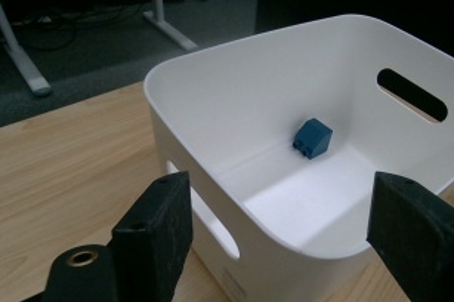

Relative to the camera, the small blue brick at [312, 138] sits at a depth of 37.4cm.
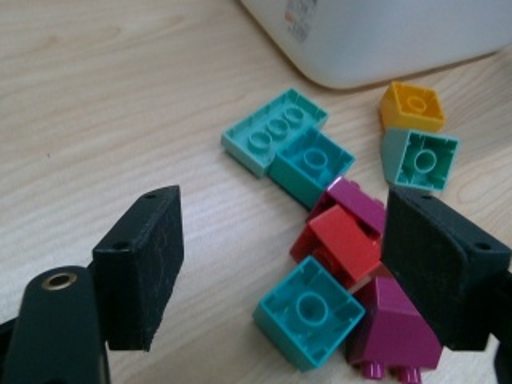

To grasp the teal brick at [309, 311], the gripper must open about 3.3cm.
